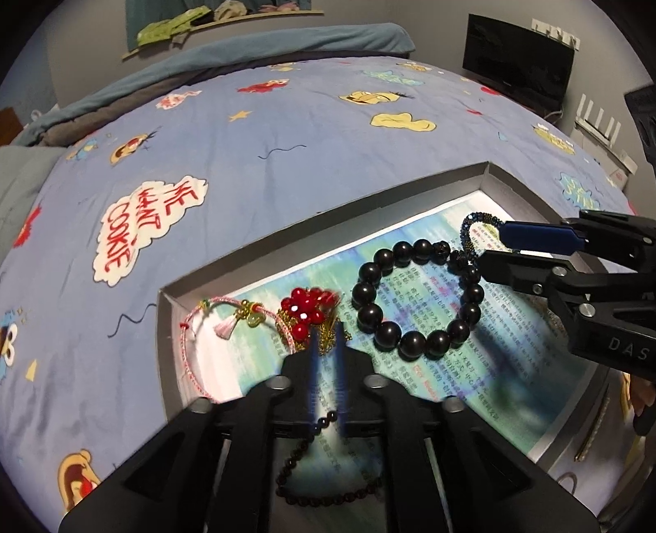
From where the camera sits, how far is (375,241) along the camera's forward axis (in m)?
0.181

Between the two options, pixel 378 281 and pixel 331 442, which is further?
pixel 378 281

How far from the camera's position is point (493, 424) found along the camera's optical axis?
99mm

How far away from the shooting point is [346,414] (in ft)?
0.226

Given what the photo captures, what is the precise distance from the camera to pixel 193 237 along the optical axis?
0.643ft

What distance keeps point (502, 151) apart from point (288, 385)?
40.2 cm

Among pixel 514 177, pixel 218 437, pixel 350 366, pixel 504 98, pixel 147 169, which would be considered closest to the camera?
pixel 218 437

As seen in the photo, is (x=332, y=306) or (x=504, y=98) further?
(x=504, y=98)

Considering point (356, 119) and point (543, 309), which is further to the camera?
point (356, 119)

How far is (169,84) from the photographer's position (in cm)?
59.6

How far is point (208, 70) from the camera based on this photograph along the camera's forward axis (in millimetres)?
650

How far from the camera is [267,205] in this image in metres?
0.216

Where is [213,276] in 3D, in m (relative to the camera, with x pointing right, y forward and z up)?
(-0.071, 0.145, -0.006)

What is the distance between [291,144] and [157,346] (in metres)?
0.264

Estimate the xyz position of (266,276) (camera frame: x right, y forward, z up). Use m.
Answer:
(-0.040, 0.163, -0.007)

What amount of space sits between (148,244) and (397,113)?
15.43 inches

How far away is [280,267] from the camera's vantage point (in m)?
0.164

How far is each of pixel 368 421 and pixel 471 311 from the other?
0.331ft

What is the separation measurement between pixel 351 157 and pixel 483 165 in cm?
13.9

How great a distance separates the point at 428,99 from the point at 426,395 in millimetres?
534

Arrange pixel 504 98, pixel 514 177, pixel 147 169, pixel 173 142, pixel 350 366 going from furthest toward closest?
pixel 504 98 > pixel 173 142 > pixel 147 169 > pixel 514 177 > pixel 350 366

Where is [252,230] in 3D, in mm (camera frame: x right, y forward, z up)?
(-61, 198, 29)

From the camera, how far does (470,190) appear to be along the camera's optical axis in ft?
0.675
